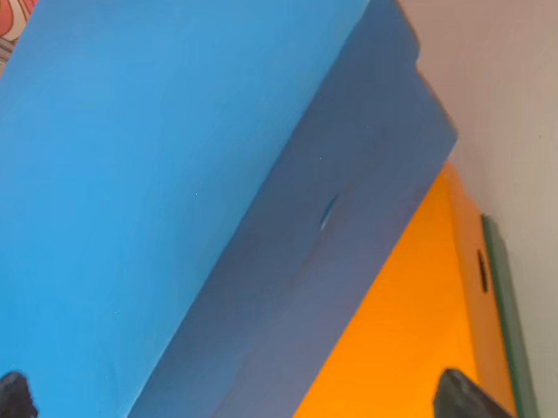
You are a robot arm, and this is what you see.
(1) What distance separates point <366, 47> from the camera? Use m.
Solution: 0.13
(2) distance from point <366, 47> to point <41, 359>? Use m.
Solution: 0.16
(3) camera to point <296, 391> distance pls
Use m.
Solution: 0.22
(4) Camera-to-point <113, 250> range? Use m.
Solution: 0.16
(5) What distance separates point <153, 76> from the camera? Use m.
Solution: 0.17
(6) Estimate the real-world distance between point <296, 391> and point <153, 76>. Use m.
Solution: 0.16
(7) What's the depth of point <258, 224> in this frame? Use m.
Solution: 0.14
